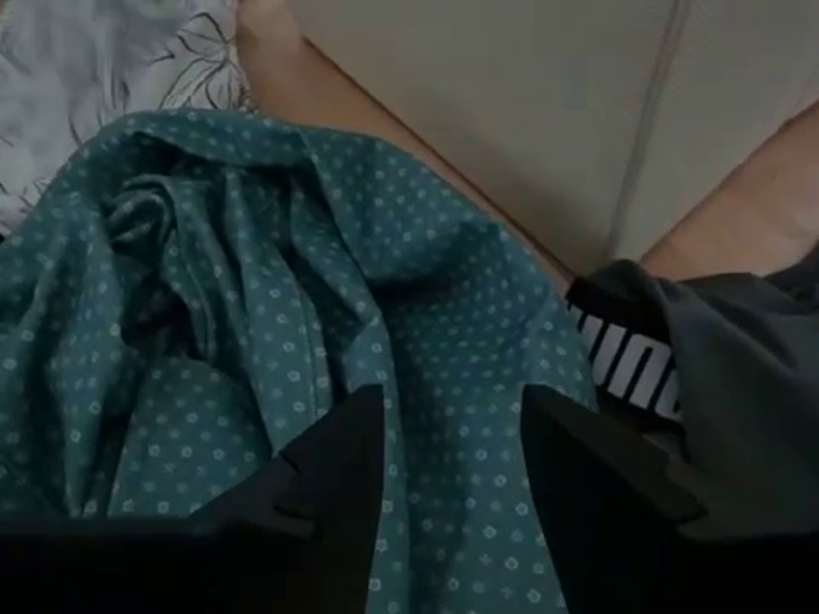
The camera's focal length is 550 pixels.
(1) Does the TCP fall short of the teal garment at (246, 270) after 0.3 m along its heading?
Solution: no
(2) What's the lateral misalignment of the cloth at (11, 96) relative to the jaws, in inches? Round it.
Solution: 10 in left
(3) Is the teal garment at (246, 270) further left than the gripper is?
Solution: yes
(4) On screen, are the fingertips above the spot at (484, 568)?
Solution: yes
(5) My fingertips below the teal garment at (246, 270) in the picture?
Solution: yes
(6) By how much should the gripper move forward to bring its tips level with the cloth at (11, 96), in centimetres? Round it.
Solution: 28 cm
